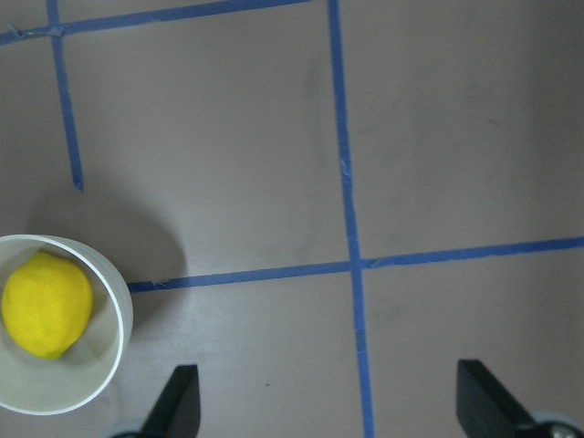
**Question:** How far is the lemon seen at <47, 297> from where the fingertips are?
**Answer:** 11.4 inches

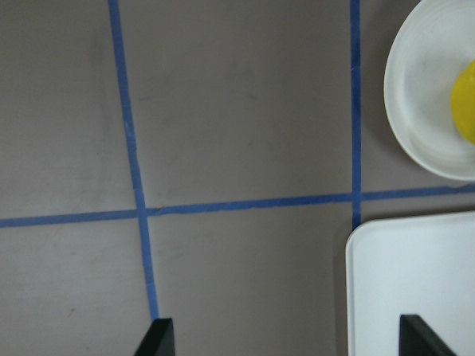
**Question:** How far is the plate seen at <445, 33> from where the fingertips are?
**Answer:** 13.9 inches

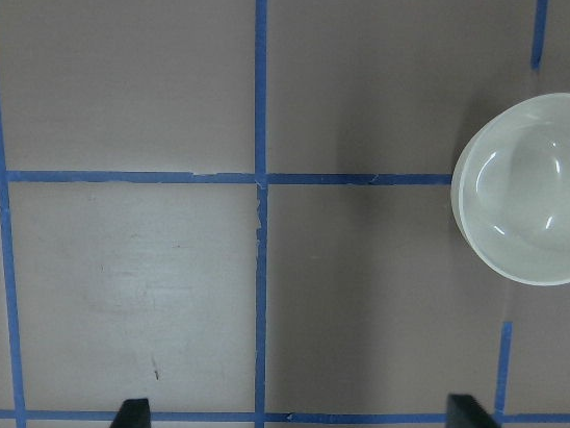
**Question:** How far is the bowl seen at <519, 183> from where the fingertips are?
**Answer:** 15.0 inches

